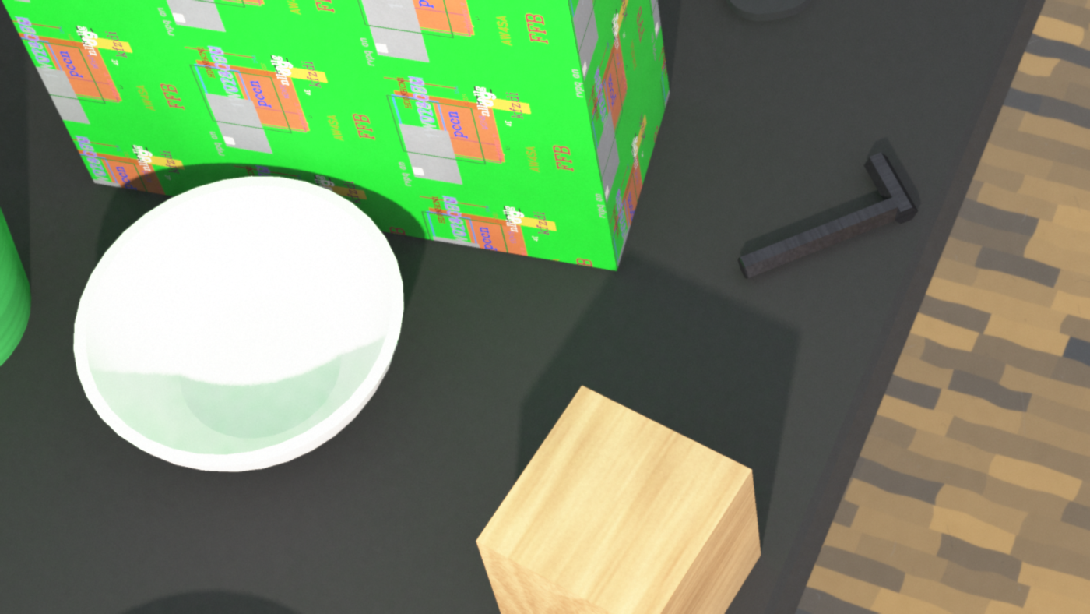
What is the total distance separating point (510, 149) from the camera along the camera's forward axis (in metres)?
0.596

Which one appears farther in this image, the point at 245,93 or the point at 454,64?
the point at 245,93

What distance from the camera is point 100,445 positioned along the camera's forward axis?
0.627m

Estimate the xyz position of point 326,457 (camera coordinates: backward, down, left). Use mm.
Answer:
(-617, 39, 56)

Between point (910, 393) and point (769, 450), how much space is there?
826 millimetres

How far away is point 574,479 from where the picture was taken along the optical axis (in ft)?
1.814

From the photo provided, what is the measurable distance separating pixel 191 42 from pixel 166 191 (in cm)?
7.9

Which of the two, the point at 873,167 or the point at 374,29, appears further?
the point at 873,167

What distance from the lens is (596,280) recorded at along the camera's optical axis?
2.082 ft

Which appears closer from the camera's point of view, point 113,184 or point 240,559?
point 240,559

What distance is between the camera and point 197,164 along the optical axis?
25.41 inches

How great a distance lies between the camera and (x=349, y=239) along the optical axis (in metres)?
0.624

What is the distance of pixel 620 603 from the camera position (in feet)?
1.758

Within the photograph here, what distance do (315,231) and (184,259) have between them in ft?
0.119

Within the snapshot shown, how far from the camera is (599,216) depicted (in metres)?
0.613

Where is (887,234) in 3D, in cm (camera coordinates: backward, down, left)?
(-63.1, -1.9, -9.0)
